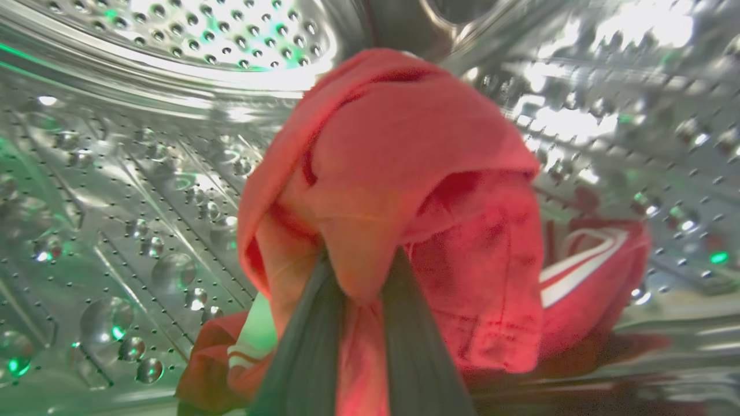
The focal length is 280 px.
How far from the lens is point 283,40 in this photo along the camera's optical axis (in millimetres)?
257

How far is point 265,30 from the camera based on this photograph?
24.8 cm

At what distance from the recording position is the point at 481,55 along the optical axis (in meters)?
0.262

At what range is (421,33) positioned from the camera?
0.257m

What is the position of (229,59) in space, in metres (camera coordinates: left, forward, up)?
(0.133, 0.268, 0.135)

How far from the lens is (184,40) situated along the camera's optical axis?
0.811ft

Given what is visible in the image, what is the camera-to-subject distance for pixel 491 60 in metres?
0.259

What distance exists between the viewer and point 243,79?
28.1 centimetres

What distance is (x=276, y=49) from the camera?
0.265m

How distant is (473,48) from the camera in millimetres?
262
